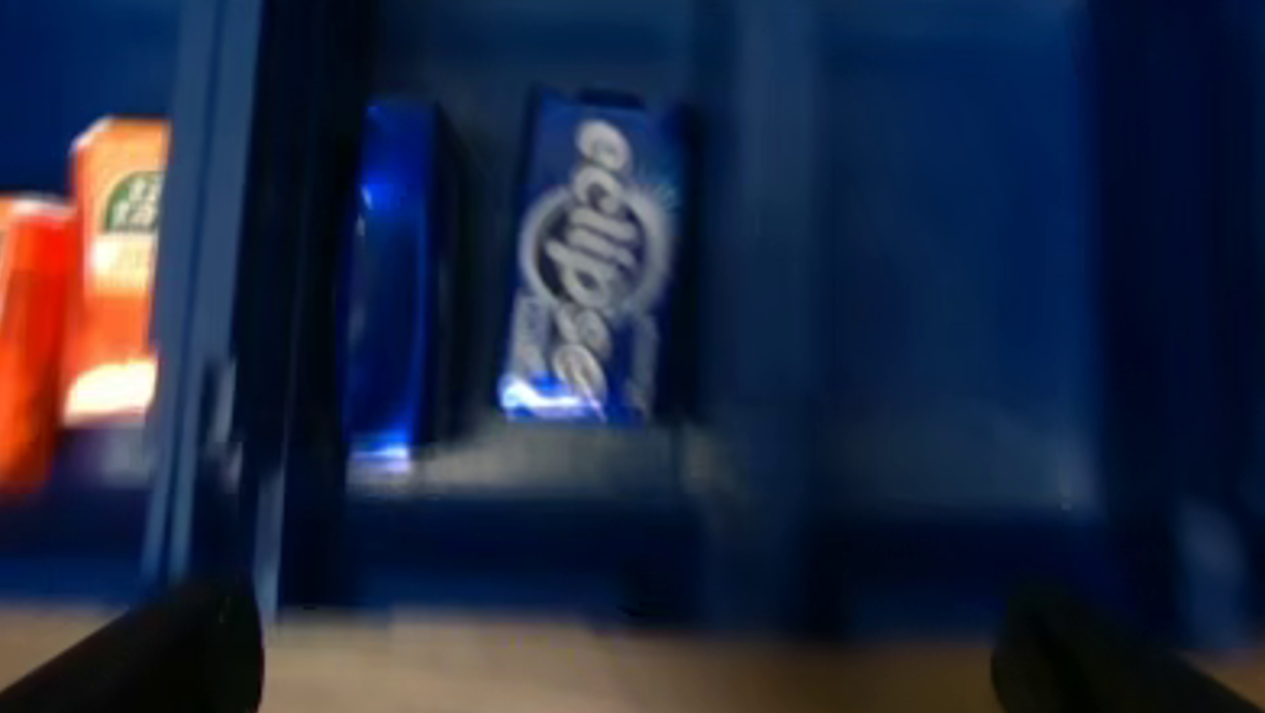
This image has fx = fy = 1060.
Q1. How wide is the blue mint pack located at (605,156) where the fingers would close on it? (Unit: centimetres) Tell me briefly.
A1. Looks like 3.7 centimeters.

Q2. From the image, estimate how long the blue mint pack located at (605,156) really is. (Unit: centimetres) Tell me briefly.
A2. I make the blue mint pack located at (605,156) about 7.3 centimeters.

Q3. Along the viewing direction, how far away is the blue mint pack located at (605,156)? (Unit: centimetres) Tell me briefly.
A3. The depth is 24.1 centimeters.

